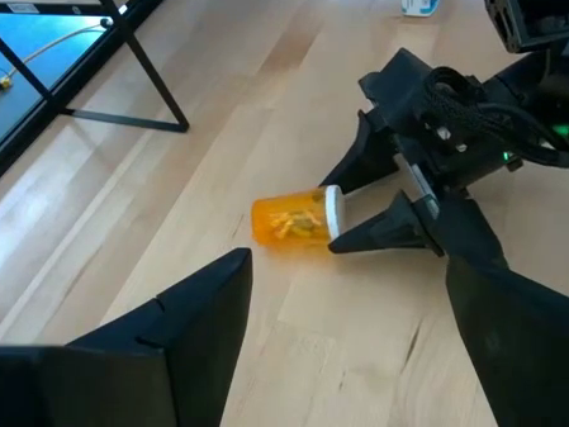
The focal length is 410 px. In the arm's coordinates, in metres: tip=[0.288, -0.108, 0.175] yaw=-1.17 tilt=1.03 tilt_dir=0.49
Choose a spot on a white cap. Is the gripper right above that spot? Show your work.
White cap: at (335, 198)
Where the gripper would land: (372, 416)
Offset right in the picture: about -0.015 m
Offset up in the picture: about 0.137 m
Picture right, in the arm's axes = (cos(yaw), sin(yaw)) = (cos(-1.17), sin(-1.17)) = (0.390, -0.921)
Picture up, in the arm's axes = (-sin(yaw), cos(yaw)) = (0.921, 0.390)
Move = offset right * picture right + offset up * picture up = -0.015 * (0.390, -0.921) + 0.137 * (0.921, 0.390) = (0.120, 0.067) m
Goal = tip + move = (0.288, -0.108) + (0.120, 0.067) = (0.408, -0.041) m
Distance to move = sqrt(0.120^2 + 0.067^2) = 0.137 m
Lined up (within 0.02 m)? 0.137 >= 0.02, so no
